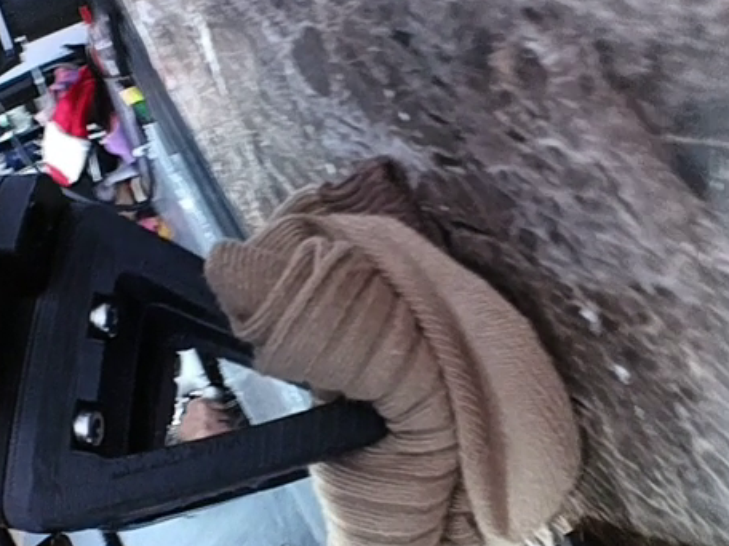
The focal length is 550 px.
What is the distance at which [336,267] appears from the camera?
9.3 cm

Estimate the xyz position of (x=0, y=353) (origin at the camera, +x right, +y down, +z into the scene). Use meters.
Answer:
(-0.067, 0.014, 0.085)

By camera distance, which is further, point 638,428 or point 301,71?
point 301,71

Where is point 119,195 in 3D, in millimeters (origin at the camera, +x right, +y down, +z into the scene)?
(-300, -99, 622)

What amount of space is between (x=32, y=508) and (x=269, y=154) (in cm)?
11.8

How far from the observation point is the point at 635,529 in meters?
0.076

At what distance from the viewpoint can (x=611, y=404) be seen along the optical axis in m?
0.072

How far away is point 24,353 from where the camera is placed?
3.33 inches

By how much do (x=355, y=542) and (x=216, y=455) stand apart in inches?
1.33

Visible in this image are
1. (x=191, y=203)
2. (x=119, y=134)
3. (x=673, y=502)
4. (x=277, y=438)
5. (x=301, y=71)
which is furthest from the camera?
(x=119, y=134)

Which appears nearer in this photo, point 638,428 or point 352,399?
point 638,428

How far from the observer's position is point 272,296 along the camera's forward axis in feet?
0.313

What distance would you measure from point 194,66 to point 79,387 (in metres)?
0.150

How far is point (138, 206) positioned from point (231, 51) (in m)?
0.544

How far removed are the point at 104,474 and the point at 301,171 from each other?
9.2 cm

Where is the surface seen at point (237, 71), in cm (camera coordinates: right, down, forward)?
(-3.7, -6.1, 15.3)

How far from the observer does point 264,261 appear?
9.7 cm

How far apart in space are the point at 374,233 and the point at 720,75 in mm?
63

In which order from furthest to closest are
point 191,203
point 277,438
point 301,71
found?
point 191,203 > point 301,71 > point 277,438

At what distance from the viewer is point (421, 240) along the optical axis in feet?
0.303

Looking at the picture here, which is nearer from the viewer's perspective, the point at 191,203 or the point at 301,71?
the point at 301,71

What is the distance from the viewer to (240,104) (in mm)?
165

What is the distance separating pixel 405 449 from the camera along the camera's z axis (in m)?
0.096
